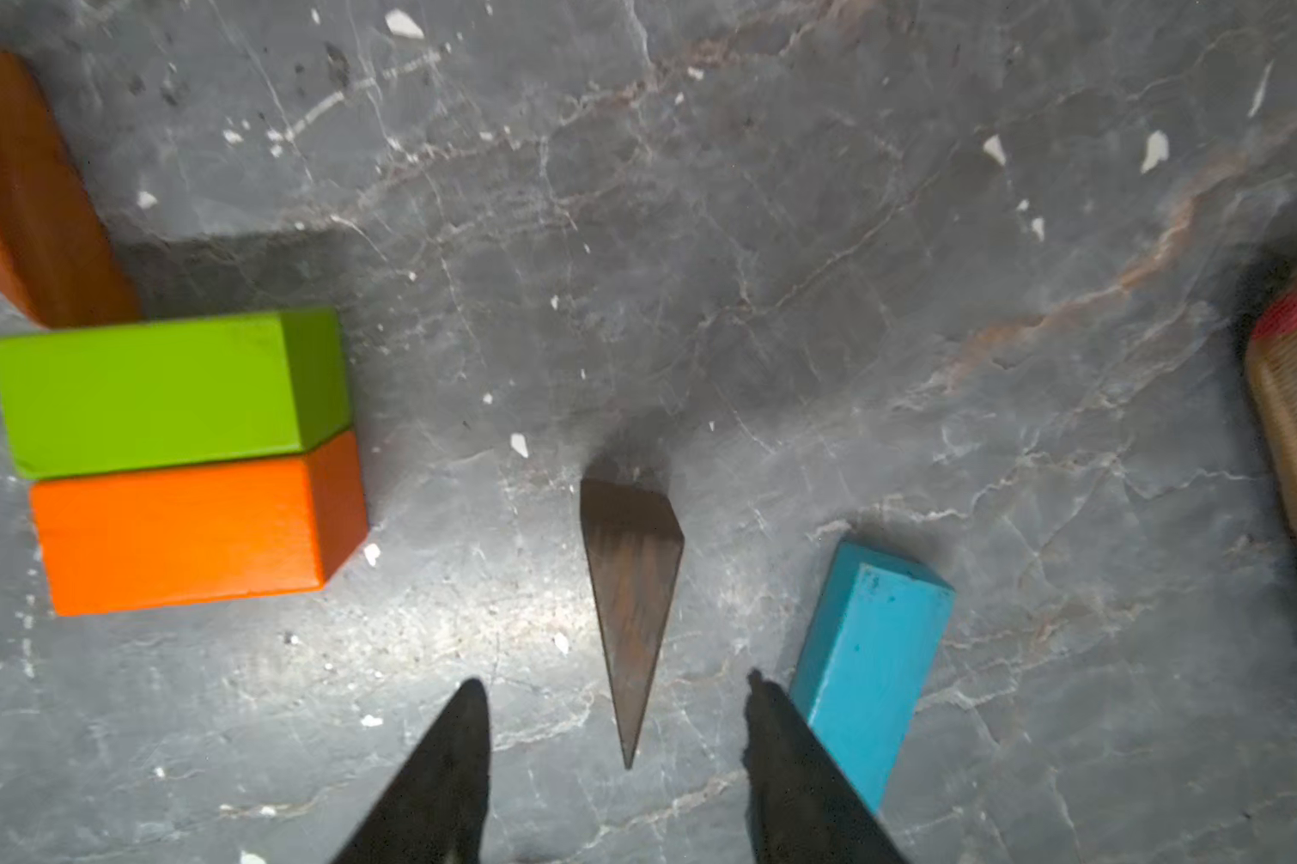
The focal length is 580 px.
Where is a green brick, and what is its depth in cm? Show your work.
Pixel: (145, 395)
Endpoints: (164, 322), (179, 464)
Apparent size = √((179 - 164)² + (464 - 322)²) = 143 px
Physical size ≈ 2.9 cm
Depth = focal length × physical size / apparent size = 580 × 2.9 / 143 = 11.8 cm
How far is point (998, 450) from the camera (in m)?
0.171
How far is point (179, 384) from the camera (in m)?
0.125
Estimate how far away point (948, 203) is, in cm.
16.1
